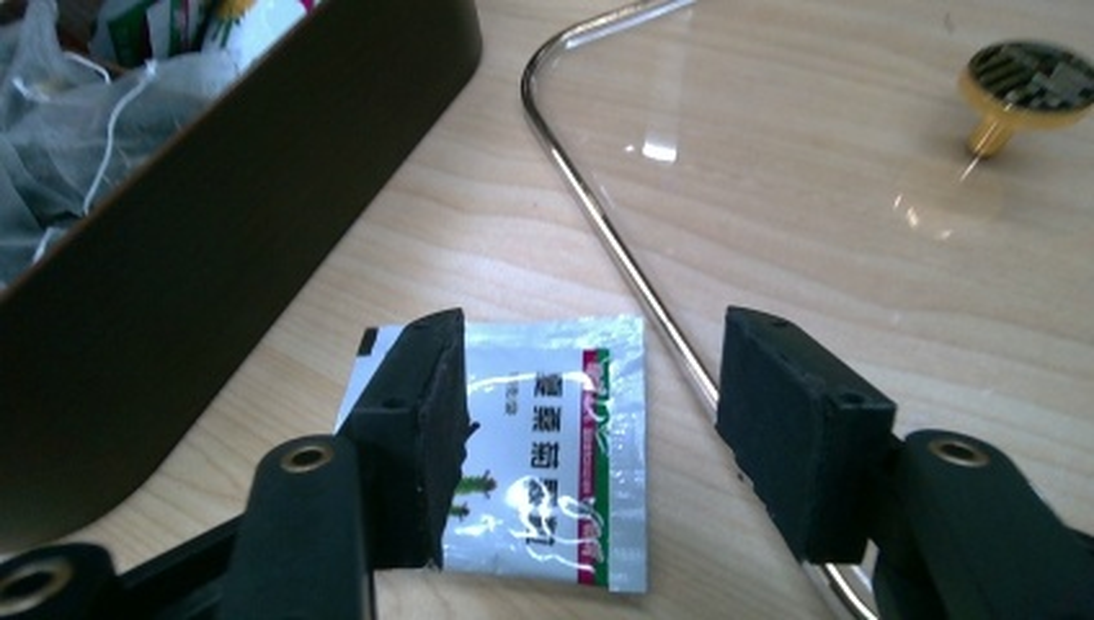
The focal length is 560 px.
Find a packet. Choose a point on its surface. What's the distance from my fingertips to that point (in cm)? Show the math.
Where the fingertips would meet: pixel (590, 342), depth ≈ 11.2 cm
Packet: pixel (548, 505), depth ≈ 13.4 cm
Forward = object depth − fingertip depth = 13.4 − 11.2 = 2.2 cm
Right of the fingertips ≈ -0.8 cm
Down from the fingertips ≈ 4.0 cm
Straight-line distance = √(forward² + right² + down²) = √(2.2² + (-0.8)² + 4.0²) = 4.6 cm
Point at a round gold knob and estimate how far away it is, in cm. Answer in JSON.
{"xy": [1028, 81], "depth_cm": 15.7}
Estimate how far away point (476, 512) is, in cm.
13.5
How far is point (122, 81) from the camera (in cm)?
15.0
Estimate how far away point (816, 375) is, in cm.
7.4
